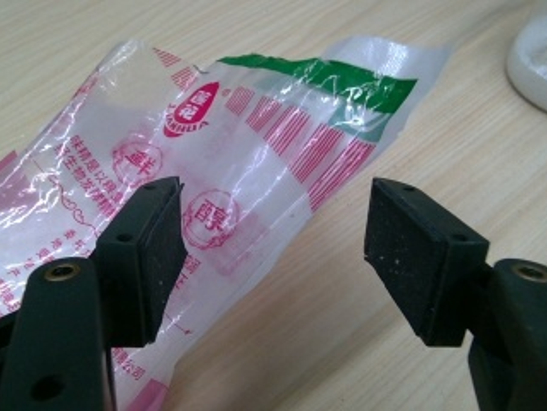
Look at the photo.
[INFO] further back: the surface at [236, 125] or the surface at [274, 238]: surface at [236, 125]
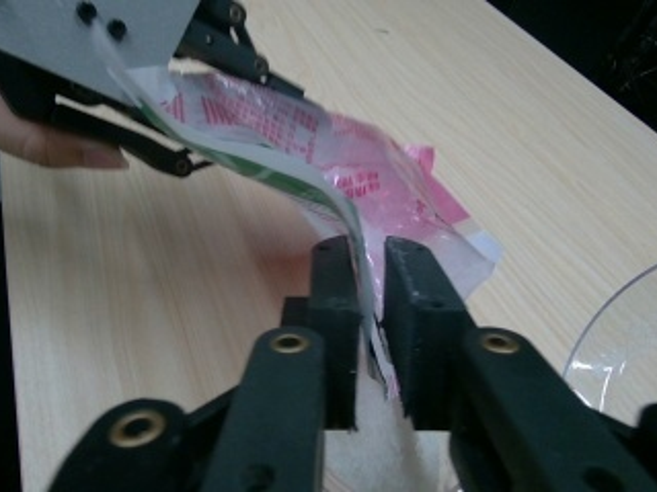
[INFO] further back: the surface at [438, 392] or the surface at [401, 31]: surface at [401, 31]
